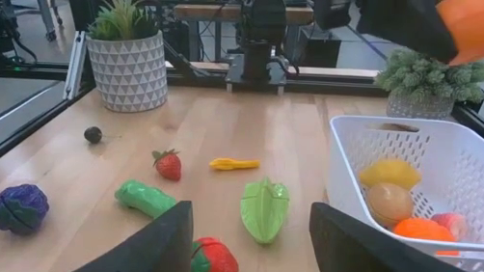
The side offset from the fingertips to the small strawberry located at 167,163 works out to seventy-seven millimetres to the left.
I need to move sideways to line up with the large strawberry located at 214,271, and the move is fifteen millimetres to the left.
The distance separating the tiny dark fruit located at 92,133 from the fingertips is four hundred twenty millimetres.
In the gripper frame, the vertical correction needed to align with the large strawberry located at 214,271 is one hundred four millimetres down.
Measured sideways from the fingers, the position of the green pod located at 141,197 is ninety-five millimetres to the left.
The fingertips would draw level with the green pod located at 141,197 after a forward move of two hundred nine millimetres.
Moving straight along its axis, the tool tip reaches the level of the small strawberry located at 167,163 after two hundred seventy-five millimetres.
